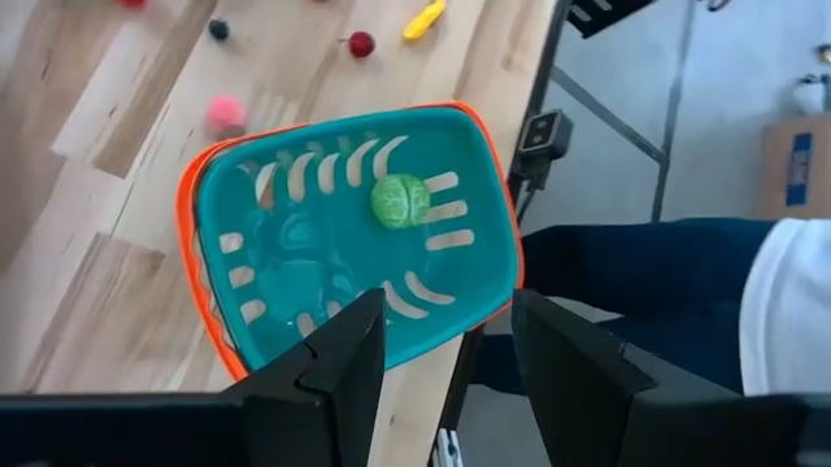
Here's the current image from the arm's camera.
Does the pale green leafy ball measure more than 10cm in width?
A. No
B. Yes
A.
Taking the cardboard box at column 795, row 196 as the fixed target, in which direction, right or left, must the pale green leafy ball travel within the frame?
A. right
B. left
A.
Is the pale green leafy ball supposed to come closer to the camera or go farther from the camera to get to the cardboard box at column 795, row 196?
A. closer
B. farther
B.
